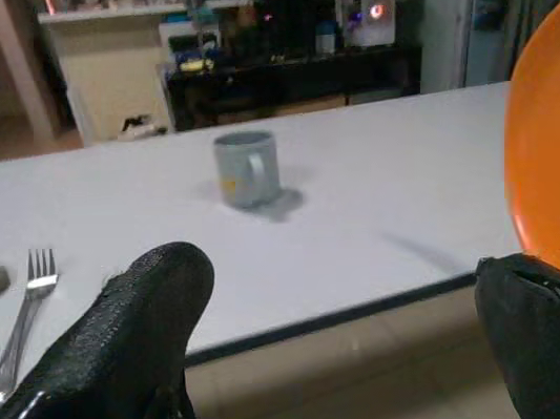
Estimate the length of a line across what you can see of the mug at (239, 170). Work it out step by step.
True span ≈ 6.9 cm
Edge pixels: (219, 173), (276, 165)
Apparent span = √((276 − 219)² + (173 − 165)²) = 58 px
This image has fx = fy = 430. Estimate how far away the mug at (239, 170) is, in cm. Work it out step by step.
Depth = focal length × true span ÷ apparent span = 430 × 6.9 ÷ 58 = 51.2 cm
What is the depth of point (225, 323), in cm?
33.6
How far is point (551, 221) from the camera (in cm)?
27.0
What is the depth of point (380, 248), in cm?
42.2
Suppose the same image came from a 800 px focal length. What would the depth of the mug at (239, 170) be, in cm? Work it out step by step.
Depth = focal length × true span ÷ apparent span = 800 × 6.9 ÷ 58 = 95.2 cm
